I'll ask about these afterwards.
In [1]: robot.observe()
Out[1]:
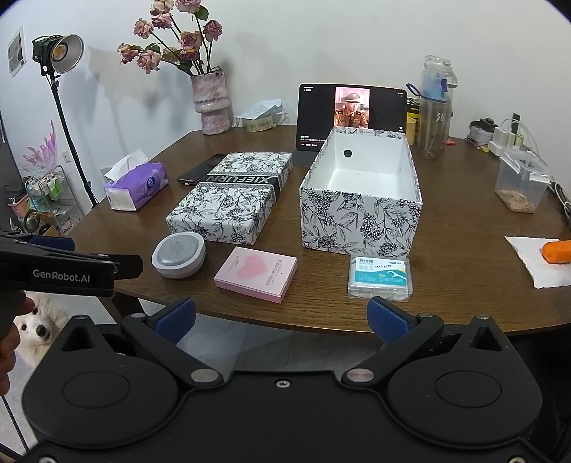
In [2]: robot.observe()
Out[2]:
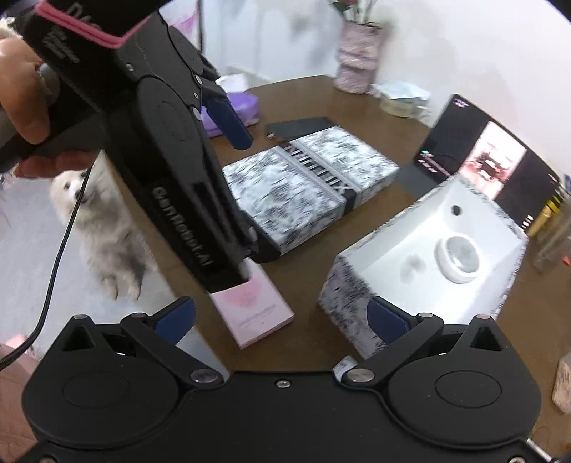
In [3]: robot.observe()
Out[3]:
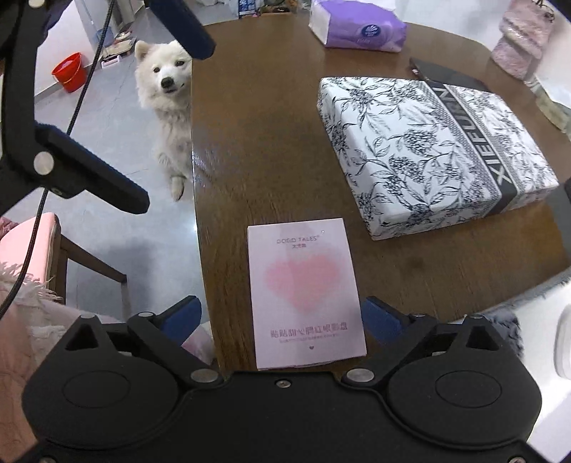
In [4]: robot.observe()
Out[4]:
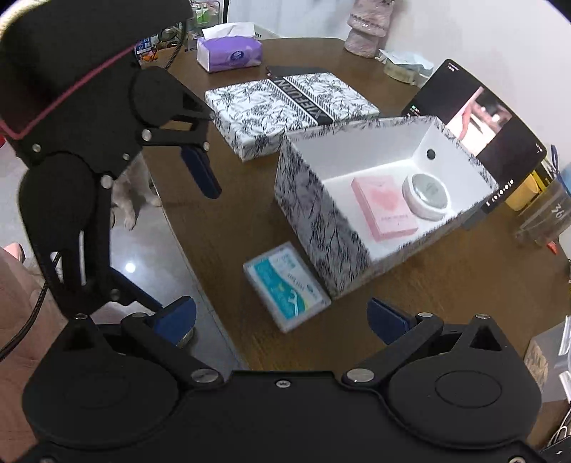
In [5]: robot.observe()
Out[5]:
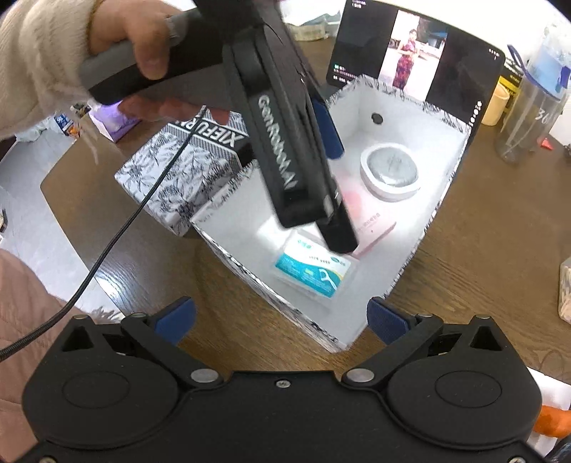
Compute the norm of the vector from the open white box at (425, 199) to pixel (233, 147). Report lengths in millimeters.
259
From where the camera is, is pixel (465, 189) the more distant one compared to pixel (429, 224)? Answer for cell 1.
Yes
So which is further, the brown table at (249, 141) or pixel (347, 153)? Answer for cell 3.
brown table at (249, 141)
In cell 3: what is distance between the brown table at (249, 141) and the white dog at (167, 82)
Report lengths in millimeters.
444
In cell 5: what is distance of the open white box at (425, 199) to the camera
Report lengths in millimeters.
309
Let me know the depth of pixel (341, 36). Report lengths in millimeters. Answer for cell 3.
301
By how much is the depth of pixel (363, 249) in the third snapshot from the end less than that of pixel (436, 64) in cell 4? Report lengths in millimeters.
384
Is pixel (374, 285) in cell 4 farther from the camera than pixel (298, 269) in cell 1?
No
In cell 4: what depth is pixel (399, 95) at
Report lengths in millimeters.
586
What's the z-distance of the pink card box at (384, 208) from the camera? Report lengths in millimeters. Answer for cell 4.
336
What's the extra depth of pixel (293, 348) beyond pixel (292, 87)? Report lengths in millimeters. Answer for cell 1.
132
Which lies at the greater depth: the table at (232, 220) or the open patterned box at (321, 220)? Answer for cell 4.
table
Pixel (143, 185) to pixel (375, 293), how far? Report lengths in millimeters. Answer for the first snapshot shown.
510
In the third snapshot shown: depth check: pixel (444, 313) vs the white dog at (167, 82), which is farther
white dog at (167, 82)
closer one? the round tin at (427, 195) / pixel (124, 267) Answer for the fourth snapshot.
round tin at (427, 195)
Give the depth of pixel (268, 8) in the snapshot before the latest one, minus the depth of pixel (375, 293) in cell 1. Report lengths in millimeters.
735
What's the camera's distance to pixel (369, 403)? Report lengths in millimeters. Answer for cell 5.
47
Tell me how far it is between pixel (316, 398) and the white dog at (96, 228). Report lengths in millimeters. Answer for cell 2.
901
